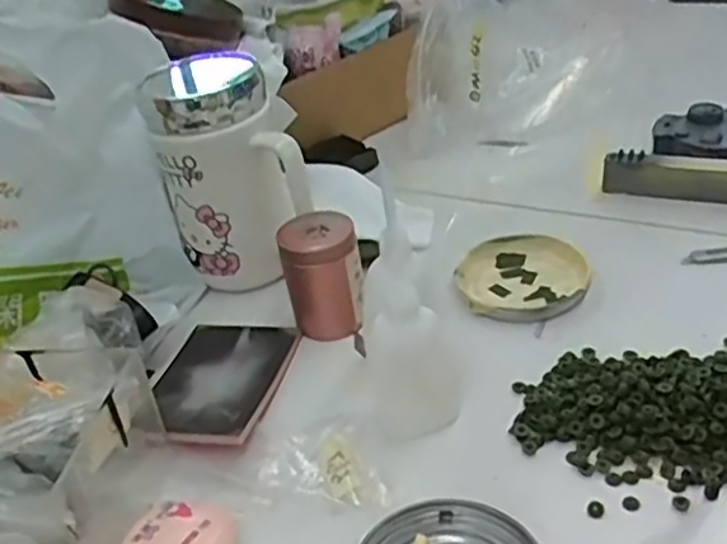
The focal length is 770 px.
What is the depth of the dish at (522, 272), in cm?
47.6
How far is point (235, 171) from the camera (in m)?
0.449
